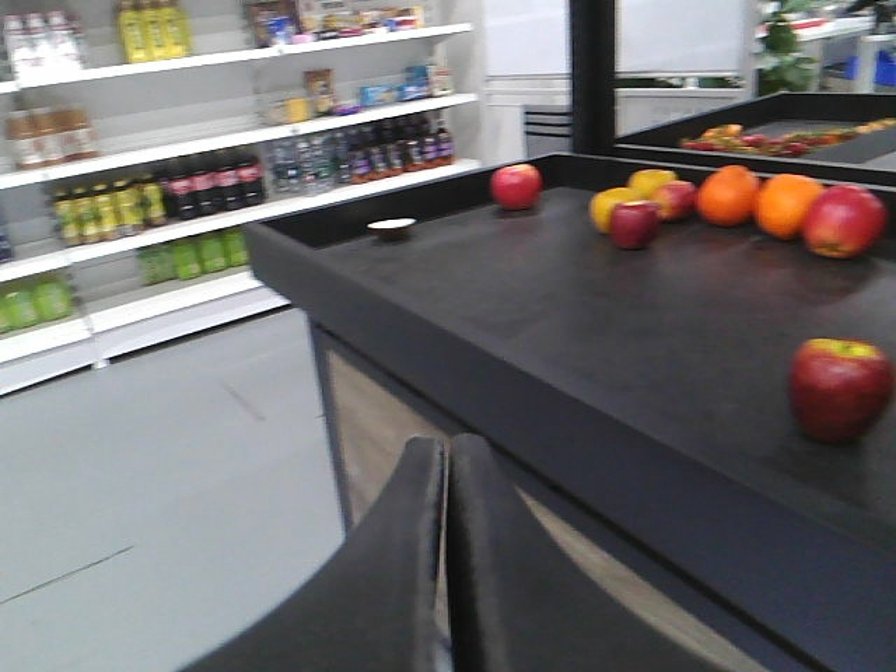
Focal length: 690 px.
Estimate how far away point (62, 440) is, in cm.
217.4
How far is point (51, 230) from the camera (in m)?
2.83
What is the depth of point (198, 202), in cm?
288.8
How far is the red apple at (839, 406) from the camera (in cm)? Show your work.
Actual size ≈ 8.0 cm
Endpoints: (837, 442), (843, 341)
Apparent size = √((843 - 837)² + (442 - 341)²) = 101 px
Depth = focal length × actual size / apparent size = 690 × 8.0 / 101 = 54.7 cm
